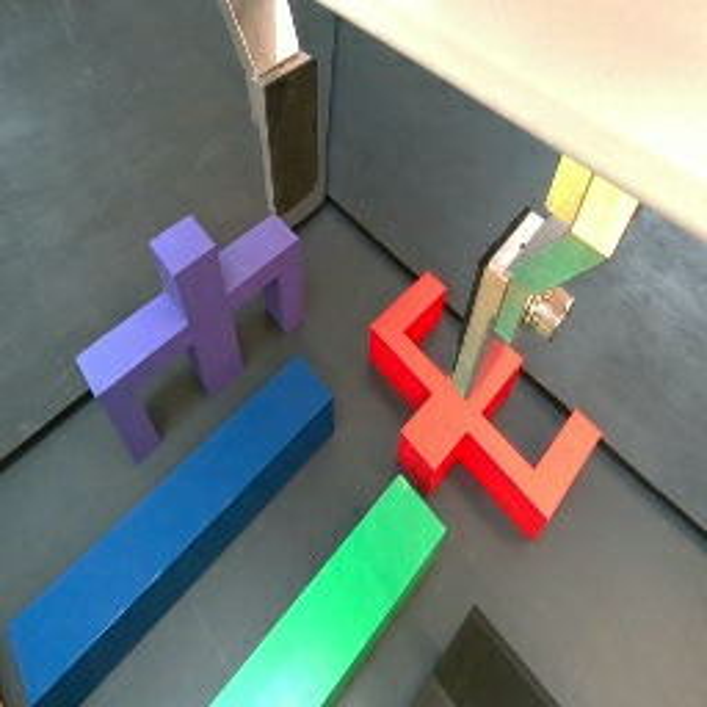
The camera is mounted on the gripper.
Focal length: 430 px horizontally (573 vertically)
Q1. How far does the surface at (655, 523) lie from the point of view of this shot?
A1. It's about 0.289 metres away.

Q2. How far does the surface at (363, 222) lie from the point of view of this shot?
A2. It's about 0.420 metres away.

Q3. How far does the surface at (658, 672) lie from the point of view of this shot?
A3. It's about 0.249 metres away.

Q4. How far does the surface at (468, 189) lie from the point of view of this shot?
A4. It's about 0.321 metres away.

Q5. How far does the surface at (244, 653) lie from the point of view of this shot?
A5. It's about 0.252 metres away.

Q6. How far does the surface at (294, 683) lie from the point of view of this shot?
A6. It's about 0.213 metres away.

